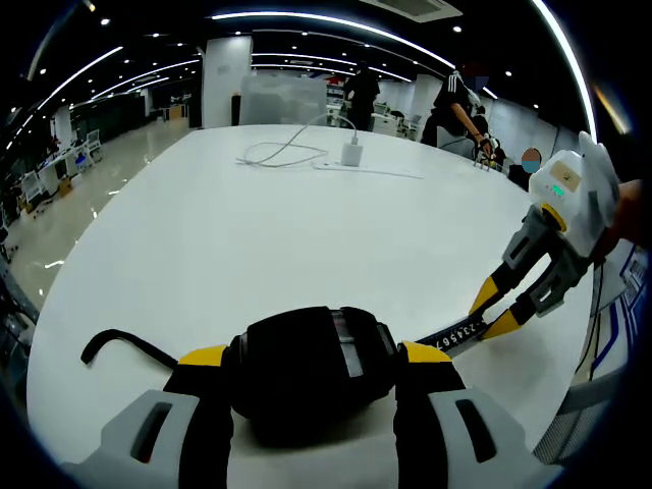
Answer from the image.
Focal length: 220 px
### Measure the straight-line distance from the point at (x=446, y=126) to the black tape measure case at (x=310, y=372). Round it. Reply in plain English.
I'd say 158 cm.

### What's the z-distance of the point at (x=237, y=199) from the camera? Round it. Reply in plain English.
Roughly 31 cm from the viewpoint.

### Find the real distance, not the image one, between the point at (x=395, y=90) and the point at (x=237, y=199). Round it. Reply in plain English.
Around 694 cm.

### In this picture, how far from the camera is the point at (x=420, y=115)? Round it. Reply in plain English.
Roughly 462 cm from the viewpoint.

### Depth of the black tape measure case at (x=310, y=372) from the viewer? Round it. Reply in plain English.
Looks like 7 cm.

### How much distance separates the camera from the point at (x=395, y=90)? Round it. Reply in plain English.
Around 485 cm.

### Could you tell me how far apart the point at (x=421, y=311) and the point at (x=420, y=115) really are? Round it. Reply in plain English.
It comes to 636 cm.

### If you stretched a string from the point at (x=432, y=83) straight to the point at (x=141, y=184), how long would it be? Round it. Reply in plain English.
Close to 667 cm.

